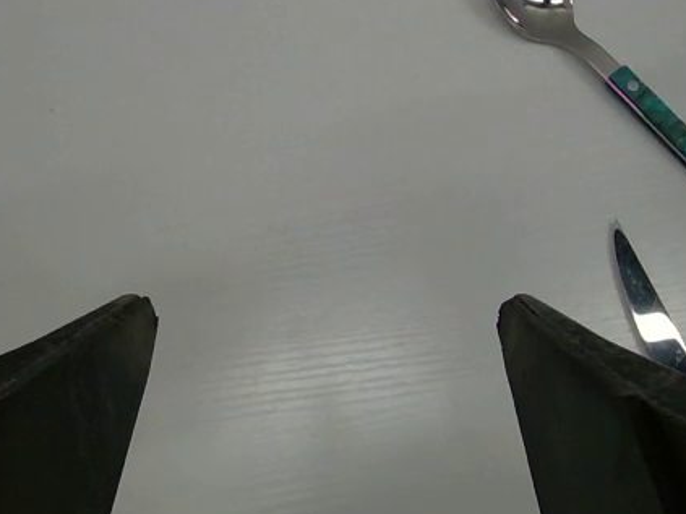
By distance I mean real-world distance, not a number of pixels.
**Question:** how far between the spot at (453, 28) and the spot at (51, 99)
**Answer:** Around 9.3in

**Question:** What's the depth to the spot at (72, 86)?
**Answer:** Around 14.4in

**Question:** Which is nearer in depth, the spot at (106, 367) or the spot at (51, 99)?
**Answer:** The spot at (106, 367)

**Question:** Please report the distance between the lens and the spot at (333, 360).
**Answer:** Around 12.3in

